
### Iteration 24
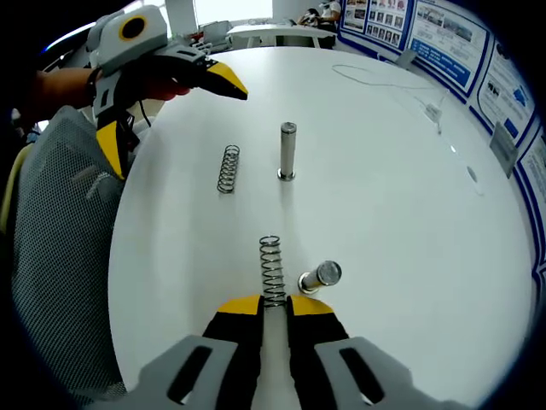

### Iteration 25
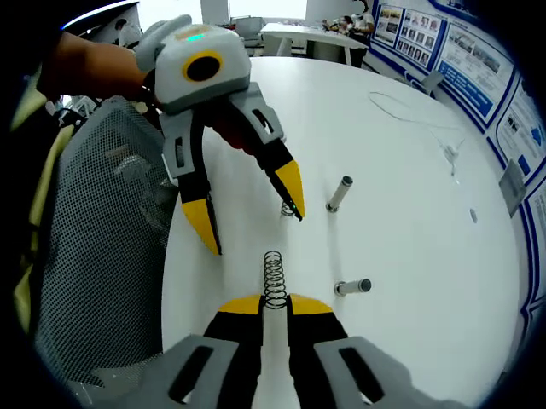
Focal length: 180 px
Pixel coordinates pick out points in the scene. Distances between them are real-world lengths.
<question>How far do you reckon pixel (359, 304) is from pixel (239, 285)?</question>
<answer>~136 millimeters.</answer>
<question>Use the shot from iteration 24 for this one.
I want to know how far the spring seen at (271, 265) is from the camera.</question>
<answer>~134 millimeters.</answer>
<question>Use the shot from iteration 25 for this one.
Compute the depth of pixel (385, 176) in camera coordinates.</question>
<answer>~250 millimeters.</answer>
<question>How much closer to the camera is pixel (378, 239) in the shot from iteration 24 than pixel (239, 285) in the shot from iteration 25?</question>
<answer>37 millimeters.</answer>
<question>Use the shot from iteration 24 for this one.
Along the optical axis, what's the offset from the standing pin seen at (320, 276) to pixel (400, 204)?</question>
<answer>~82 millimeters.</answer>
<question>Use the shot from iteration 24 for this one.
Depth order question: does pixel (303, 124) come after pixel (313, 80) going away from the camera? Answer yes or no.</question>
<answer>No.</answer>
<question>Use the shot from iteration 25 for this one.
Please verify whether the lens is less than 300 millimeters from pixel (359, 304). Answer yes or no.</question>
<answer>Yes.</answer>
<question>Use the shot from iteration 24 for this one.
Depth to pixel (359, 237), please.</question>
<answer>~143 millimeters.</answer>
